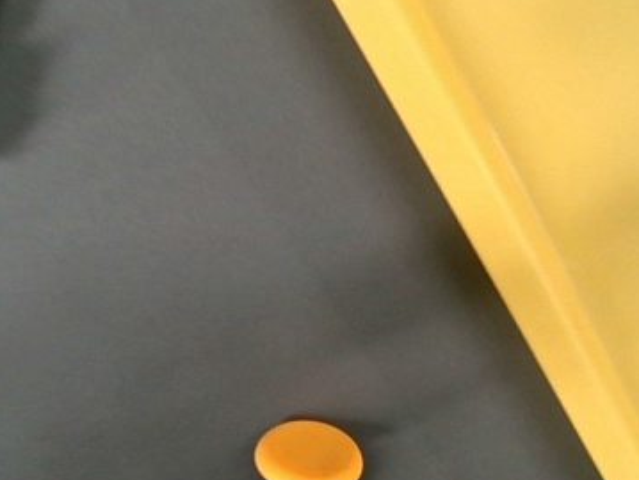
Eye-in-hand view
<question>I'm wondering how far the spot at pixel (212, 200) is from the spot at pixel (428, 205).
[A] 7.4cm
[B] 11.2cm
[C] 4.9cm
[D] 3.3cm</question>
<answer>A</answer>
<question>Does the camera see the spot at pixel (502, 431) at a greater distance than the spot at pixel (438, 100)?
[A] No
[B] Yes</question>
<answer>B</answer>
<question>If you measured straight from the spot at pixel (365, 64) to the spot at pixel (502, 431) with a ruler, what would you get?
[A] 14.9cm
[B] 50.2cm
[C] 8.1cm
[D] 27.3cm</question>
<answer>A</answer>
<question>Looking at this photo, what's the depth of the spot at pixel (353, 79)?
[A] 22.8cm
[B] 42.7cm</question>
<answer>A</answer>
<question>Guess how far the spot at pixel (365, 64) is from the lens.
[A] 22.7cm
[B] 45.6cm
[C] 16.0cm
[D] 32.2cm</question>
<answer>A</answer>
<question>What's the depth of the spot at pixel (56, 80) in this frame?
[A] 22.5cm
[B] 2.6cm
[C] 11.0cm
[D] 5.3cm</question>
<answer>A</answer>
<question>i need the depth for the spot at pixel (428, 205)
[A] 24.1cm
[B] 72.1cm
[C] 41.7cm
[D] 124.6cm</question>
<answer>A</answer>
